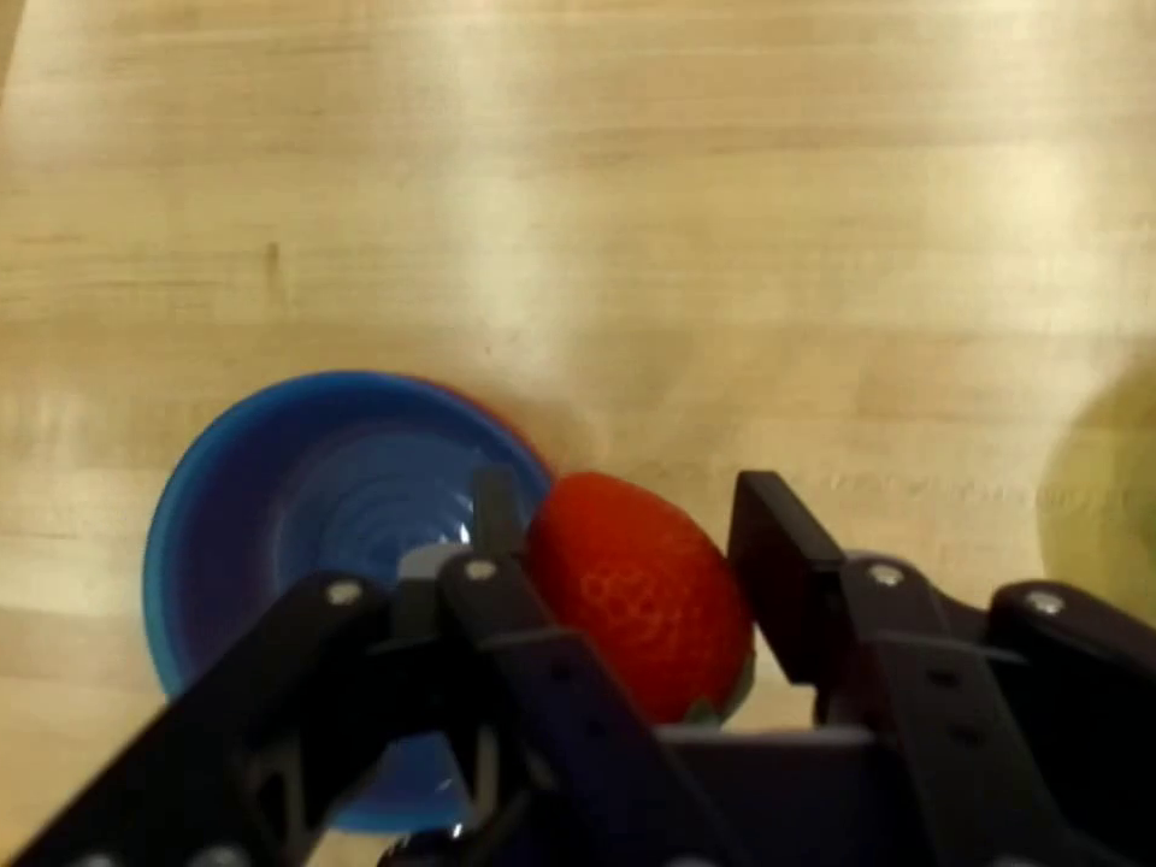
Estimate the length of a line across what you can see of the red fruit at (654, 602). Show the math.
Actual span ≈ 5.1 cm
Edges: (551, 486), (742, 701)
Apparent span = √((742 − 551)² + (701 − 486)²) = 288 px
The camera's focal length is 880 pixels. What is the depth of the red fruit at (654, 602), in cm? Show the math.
Distance = focal length × actual span / apparent span = 880 × 5.1 / 288 = 15.6 cm
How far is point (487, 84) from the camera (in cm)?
27.3
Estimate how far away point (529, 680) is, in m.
0.09
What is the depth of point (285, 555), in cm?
27.0
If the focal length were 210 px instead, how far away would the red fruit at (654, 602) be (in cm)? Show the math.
Distance = focal length × actual span / apparent span = 210 × 5.1 / 288 = 3.7 cm
